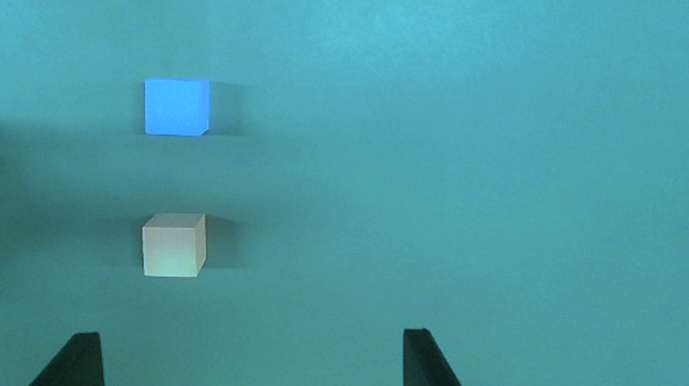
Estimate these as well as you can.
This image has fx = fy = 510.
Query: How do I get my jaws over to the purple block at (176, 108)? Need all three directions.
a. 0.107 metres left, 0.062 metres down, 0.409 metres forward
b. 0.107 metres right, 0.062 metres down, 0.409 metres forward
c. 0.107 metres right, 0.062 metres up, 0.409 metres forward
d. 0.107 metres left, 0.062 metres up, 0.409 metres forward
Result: d
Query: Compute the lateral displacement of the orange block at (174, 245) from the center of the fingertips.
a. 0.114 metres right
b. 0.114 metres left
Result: b
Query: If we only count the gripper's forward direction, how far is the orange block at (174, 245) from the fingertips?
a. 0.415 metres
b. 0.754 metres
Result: a
